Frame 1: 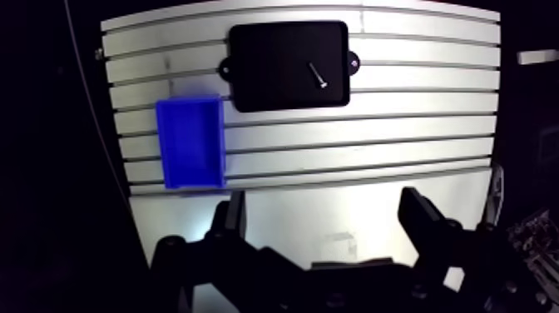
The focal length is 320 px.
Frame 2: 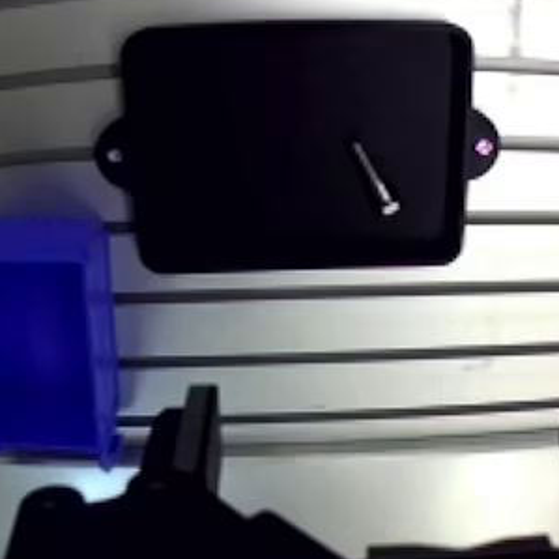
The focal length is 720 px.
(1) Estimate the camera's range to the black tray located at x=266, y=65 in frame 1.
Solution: 20.6 inches
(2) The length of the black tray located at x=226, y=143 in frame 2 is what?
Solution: 9.6 inches
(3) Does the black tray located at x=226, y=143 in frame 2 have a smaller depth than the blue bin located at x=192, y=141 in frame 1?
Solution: yes
